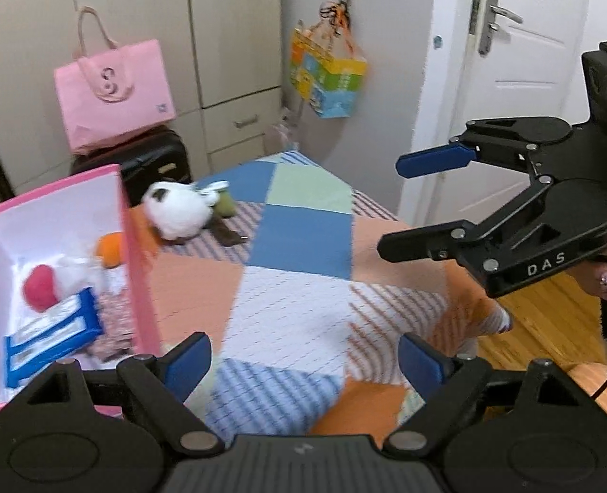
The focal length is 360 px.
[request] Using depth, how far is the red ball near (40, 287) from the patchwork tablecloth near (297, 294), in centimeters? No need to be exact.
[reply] Roughly 29 cm.
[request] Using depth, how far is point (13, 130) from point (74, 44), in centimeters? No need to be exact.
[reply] Roughly 30 cm.
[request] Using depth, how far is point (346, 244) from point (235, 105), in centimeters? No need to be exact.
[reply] Roughly 96 cm.
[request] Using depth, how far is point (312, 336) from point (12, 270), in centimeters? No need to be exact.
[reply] Roughly 40 cm.
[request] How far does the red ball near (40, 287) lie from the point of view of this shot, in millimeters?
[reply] I'd estimate 319 mm.
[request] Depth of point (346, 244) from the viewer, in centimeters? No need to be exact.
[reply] It's 44 cm away.
